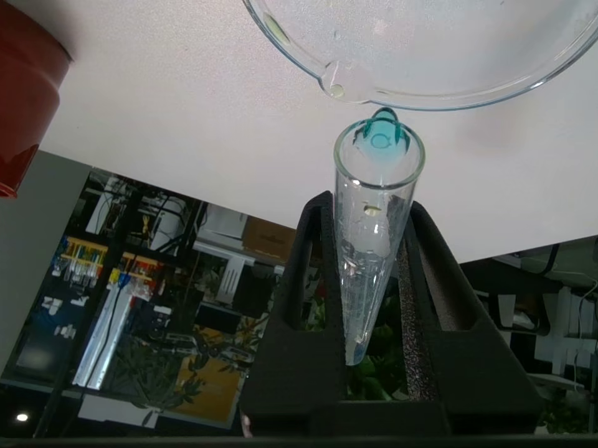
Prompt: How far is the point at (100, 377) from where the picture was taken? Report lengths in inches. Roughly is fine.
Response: 105 in

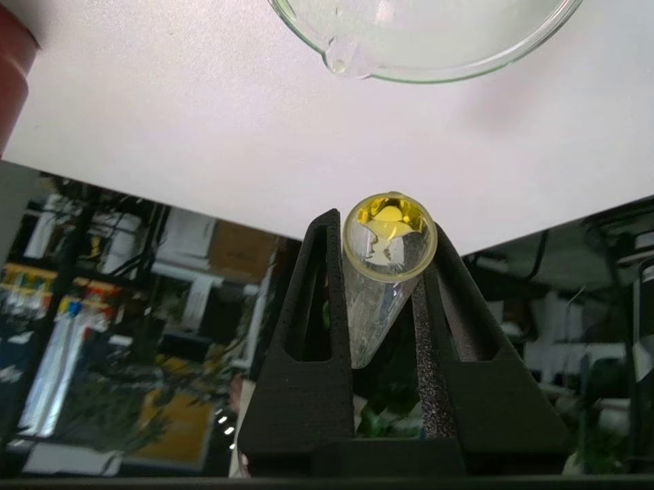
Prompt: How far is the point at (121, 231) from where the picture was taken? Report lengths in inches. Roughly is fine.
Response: 102 in

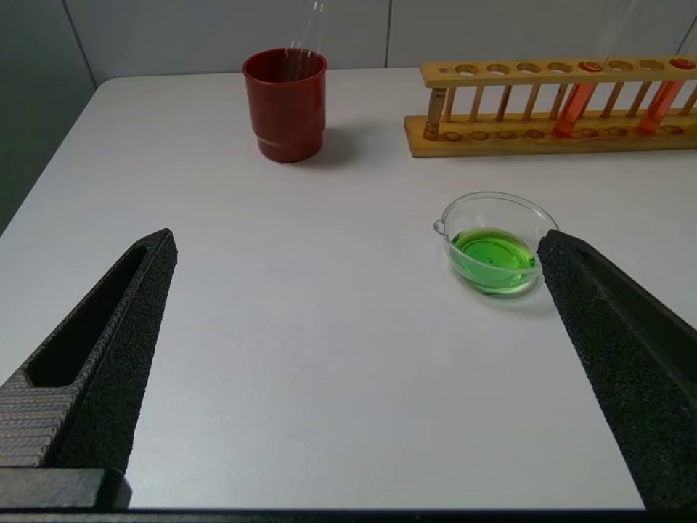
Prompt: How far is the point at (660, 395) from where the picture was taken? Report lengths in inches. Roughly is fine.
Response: 3 in

